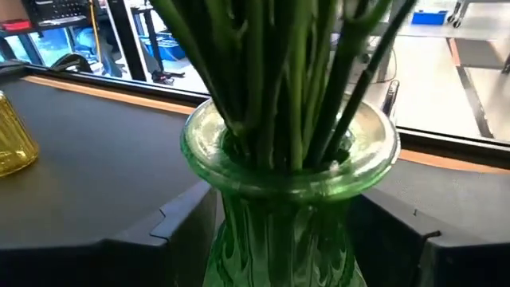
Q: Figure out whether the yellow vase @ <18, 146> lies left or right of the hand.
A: Left, I think.
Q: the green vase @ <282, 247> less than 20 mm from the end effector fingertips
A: No
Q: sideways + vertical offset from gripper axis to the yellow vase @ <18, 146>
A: You'd move 0.25 m left and 0.04 m down.
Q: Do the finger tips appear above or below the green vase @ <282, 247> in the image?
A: The finger tips appear above the green vase @ <282, 247> in the image.
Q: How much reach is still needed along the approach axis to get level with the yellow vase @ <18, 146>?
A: Around 0.14 m forward.
